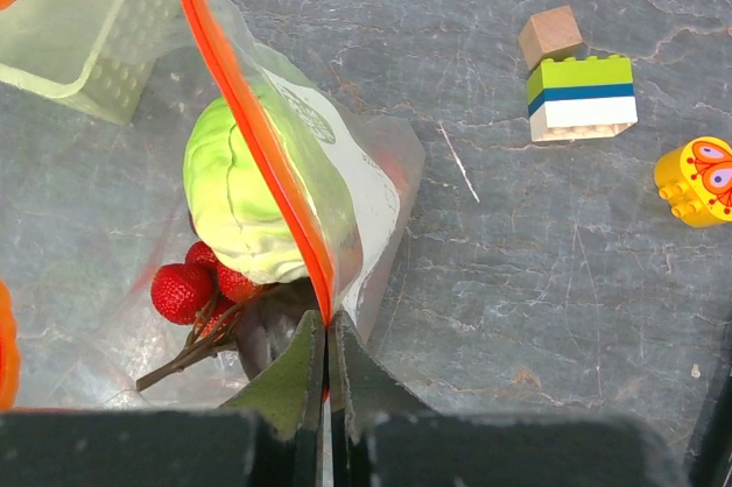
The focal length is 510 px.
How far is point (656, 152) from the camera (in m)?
0.381
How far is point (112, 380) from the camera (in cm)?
37.5
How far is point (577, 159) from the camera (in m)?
0.382
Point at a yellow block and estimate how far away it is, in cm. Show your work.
Position in the image: (704, 182)
Edges: (679, 147), (731, 222)
Size in pixels = √((731 - 679)² + (222 - 147)²) = 91 px
True size ≈ 6.2 cm
Distance from the camera = focal length · true size / size in pixels = 510 · 6.2 / 91 = 34.7 cm
